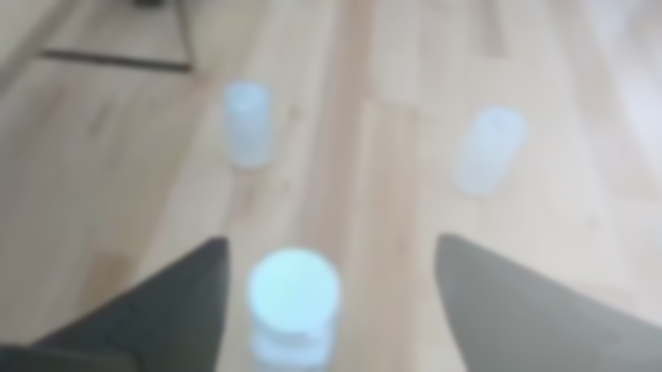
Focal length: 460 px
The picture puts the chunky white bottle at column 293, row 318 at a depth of 18.9 cm.
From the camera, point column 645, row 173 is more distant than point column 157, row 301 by 30.3 cm.
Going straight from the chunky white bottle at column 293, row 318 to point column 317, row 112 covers 23.0 cm.
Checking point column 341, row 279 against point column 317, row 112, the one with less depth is point column 341, row 279.
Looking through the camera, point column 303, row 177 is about 34.4 cm away.
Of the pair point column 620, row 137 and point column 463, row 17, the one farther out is point column 463, row 17.
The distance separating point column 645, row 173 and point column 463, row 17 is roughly 22.8 cm.
